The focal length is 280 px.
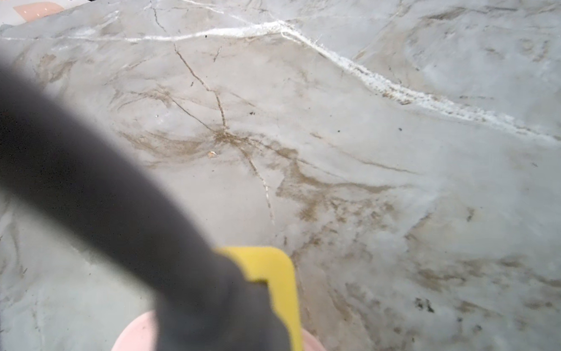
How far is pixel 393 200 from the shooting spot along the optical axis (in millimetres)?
158

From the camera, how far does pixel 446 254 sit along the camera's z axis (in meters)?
0.143

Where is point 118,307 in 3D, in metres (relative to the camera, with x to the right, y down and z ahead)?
(-0.091, 0.069, 0.145)

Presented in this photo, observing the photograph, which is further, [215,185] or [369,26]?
[369,26]

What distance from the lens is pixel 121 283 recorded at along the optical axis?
0.151m

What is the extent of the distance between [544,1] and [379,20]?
92 millimetres

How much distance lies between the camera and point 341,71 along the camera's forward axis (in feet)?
0.661

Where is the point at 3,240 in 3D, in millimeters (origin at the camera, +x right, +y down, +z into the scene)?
(-195, 43, 172)

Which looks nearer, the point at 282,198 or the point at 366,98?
the point at 282,198

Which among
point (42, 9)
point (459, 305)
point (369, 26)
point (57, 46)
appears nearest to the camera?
point (459, 305)

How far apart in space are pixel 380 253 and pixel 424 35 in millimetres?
141

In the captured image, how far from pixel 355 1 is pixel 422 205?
0.157 metres

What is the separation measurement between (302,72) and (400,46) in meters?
0.064

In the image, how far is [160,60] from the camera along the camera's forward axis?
233 millimetres

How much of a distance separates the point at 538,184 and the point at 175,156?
19.6cm

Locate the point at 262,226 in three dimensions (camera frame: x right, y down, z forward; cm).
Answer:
(-1.1, 2.7, 15.8)

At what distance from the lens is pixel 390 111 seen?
7.20 inches

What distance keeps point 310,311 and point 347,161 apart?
0.079 m

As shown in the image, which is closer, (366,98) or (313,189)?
(313,189)

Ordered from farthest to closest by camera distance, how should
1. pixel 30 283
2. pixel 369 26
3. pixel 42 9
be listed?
pixel 42 9 > pixel 369 26 > pixel 30 283

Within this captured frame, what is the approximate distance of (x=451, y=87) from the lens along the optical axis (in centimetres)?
18.5

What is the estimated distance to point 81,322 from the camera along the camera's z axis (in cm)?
14.3

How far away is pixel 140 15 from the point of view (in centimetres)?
26.7
